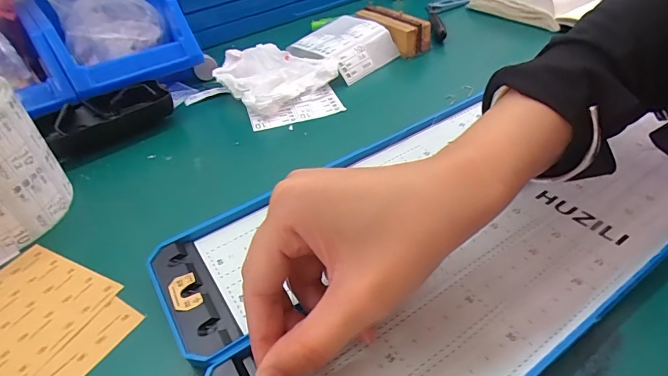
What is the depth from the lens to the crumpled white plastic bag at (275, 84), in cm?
41.3
